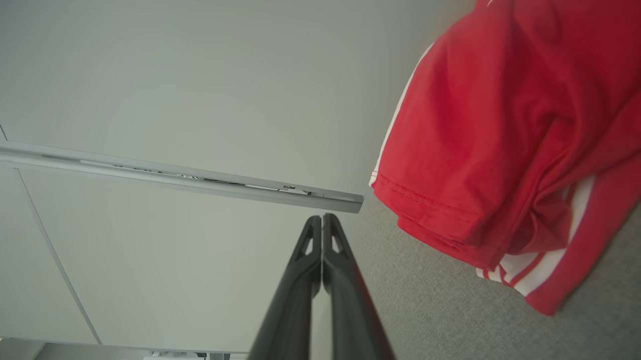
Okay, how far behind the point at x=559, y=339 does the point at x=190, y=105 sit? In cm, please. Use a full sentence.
The point at x=190, y=105 is more remote from the camera than the point at x=559, y=339 by 48.4 cm.
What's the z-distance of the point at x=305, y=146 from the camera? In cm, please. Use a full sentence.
The distance from the camera to the point at x=305, y=146 is 69.7 cm.
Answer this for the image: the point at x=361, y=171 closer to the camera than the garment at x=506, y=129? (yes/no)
no
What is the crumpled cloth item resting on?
The cloth item is resting on a grey, carpet-like surface.
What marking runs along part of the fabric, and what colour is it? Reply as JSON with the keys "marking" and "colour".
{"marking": "stripes", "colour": "white"}
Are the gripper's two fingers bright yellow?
No, they're dark grey or black.
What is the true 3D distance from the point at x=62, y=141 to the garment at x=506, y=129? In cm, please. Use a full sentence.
Going straight from the point at x=62, y=141 to the garment at x=506, y=129 covers 94.3 cm.
